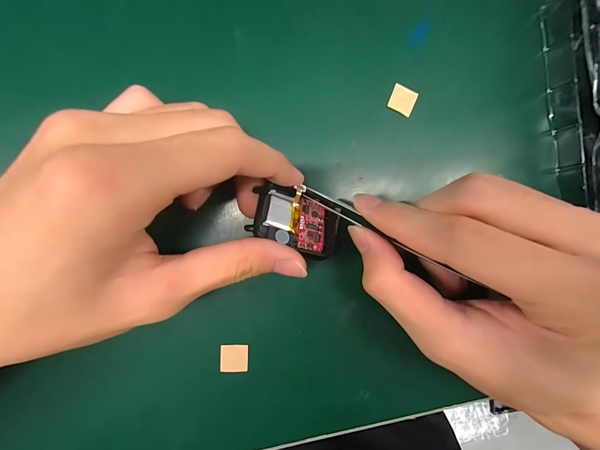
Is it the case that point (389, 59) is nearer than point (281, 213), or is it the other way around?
point (281, 213)

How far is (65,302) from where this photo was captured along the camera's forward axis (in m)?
0.09

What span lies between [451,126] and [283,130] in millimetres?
241

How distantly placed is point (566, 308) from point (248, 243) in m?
0.11

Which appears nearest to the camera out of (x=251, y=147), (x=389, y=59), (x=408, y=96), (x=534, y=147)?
(x=251, y=147)

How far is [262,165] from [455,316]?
0.341 ft

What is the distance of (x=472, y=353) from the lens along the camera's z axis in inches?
4.35

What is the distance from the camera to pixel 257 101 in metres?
0.41

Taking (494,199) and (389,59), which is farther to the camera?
(389,59)

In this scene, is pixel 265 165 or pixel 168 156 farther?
pixel 265 165

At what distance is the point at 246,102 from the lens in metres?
0.41

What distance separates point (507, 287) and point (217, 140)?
0.387 ft

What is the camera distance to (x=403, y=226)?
0.386 feet

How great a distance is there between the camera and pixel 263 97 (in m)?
0.41

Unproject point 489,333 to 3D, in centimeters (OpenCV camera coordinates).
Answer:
(7.6, 4.4, 10.8)

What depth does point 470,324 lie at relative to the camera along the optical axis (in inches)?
4.36

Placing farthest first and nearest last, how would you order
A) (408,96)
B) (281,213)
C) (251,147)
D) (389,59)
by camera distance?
(389,59) > (408,96) > (281,213) > (251,147)

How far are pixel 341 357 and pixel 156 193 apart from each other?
0.458 ft

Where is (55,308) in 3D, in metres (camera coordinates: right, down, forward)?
(-0.080, 0.027, 0.087)

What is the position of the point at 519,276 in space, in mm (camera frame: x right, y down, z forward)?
(76, 18, 92)

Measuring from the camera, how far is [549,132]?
0.567ft

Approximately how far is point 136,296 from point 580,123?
0.824 ft

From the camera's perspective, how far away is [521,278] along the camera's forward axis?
92 mm
